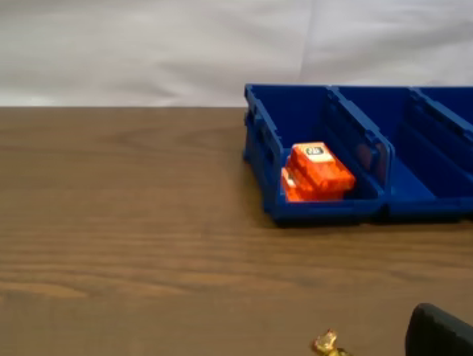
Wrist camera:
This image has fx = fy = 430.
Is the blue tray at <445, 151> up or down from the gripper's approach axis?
Down.
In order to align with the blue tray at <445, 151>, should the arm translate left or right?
Right.
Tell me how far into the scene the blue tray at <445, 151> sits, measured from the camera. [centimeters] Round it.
43 centimeters.
